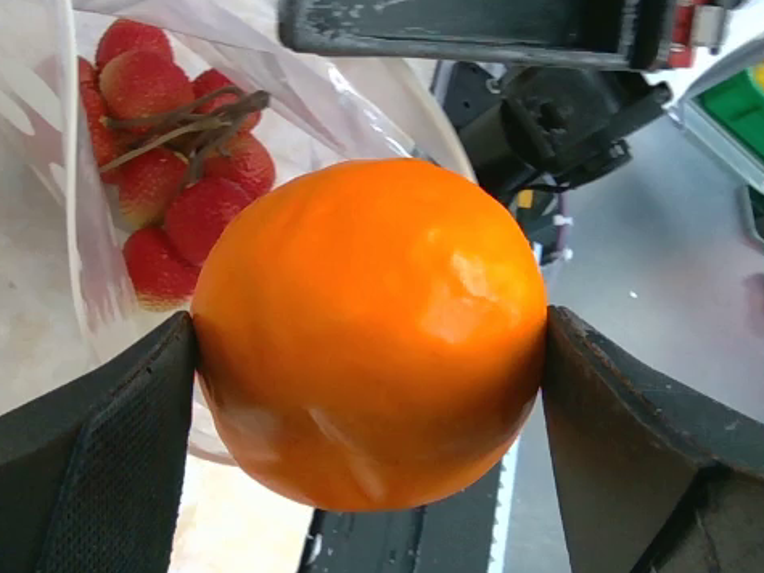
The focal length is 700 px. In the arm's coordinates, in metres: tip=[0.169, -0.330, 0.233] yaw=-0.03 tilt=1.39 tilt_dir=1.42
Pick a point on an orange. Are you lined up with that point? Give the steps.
Orange: pixel (370, 306)
Where the gripper would land if it went straight down: (374, 325)
Offset right in the image ≈ -0.017 m
Offset up in the image ≈ -0.009 m (measured parallel to the ground, though from here the point appears above the landing spot)
Image right, in the arm's axes = (cos(yaw), sin(yaw)) = (cos(-0.03), sin(-0.03)) = (1.000, -0.030)
Image up, in the arm's axes = (-sin(yaw), cos(yaw)) = (0.030, 1.000)
Move = offset right · image right + offset up · image up = -0.017 · (1.000, -0.030) + (-0.009) · (0.030, 1.000) = (-0.017, -0.008) m
Target = tip + move = (0.169, -0.330) + (-0.017, -0.008) = (0.152, -0.338) m
Length of the move = √((-0.017)² + (-0.008)²) = 0.019 m
Lined up (within 0.02 m)? 0.019 < 0.02, so yes
